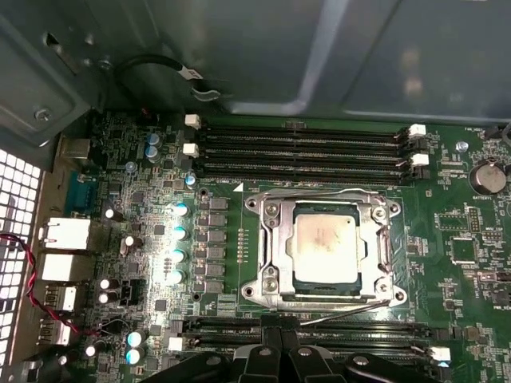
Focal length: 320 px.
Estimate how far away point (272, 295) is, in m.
0.193
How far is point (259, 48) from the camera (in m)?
0.163
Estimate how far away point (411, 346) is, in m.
0.186
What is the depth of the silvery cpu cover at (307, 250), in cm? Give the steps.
True size: about 8.3 cm
Edge pixels: (259, 252), (390, 249)
Size in the image = sqrt((390 - 259)^2 + (252 - 249)^2) = 131 px
Depth = focal length * true size / size in the image = 320 * 8.3 / 131 = 20.3 cm
